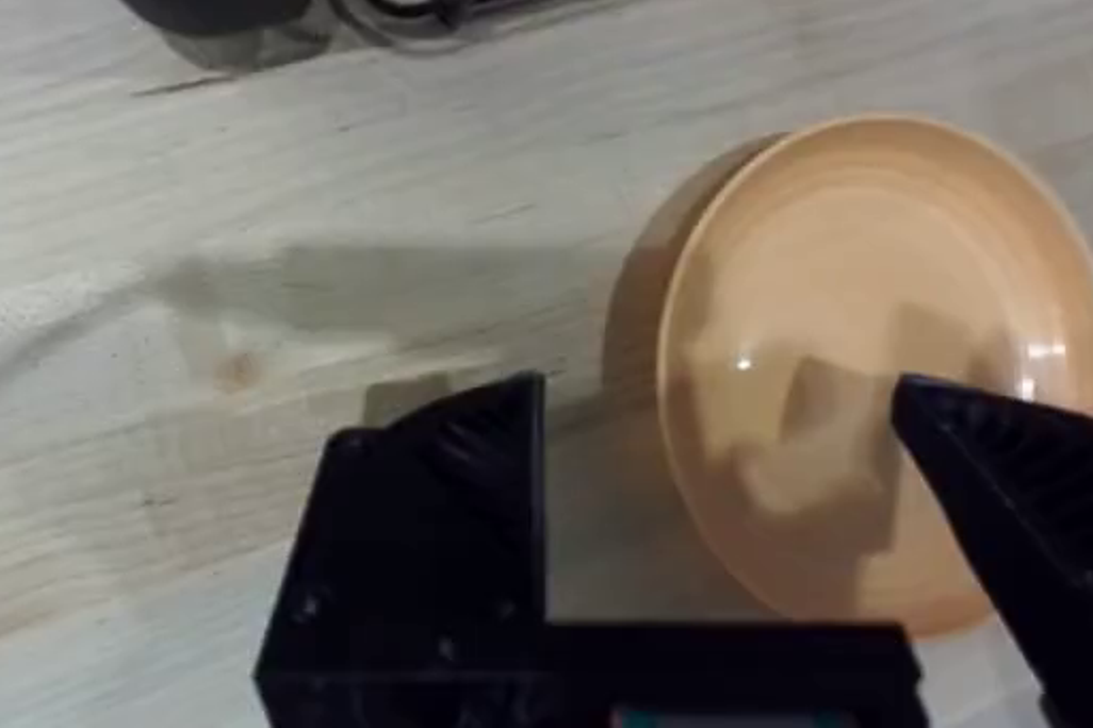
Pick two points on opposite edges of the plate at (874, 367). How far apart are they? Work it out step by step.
Actual span ~ 17.2 cm
Opposite edges: (725, 565), (996, 148)
Span in pixels = sqrt((996 - 725)**2 + (565 - 148)**2) = 497 px
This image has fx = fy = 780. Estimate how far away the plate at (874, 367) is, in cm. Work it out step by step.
Depth = focal length * actual span / span in pixels = 780 * 17.2 / 497 = 27.0 cm
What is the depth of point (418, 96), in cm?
24.7
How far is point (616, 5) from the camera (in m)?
0.265
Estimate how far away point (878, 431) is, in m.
0.276
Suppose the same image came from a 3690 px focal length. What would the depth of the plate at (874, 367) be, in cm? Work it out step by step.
Depth = focal length * actual span / span in pixels = 3690 * 17.2 / 497 = 127.7 cm
